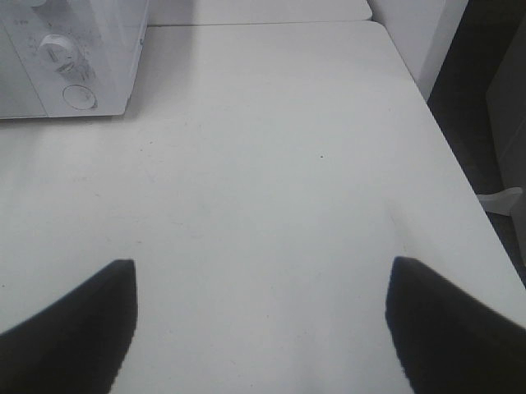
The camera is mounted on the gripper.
[request] In a top-bottom mirrored copy of this photo, which side shows the microwave at pixel 70,57, left or right?
[reply] left
[request] With col = 1 - int(2 * x / width), which index would the round button at pixel 77,96 get, column 1 or column 0?
[reply] column 1
[request] Should an alarm that triggers when the round button at pixel 77,96 is left of the gripper in the camera view stay silent?
[reply] no
[request] Should a rope on the microwave at pixel 70,57 be pulled rightwards to centre it in the frame?
[reply] yes
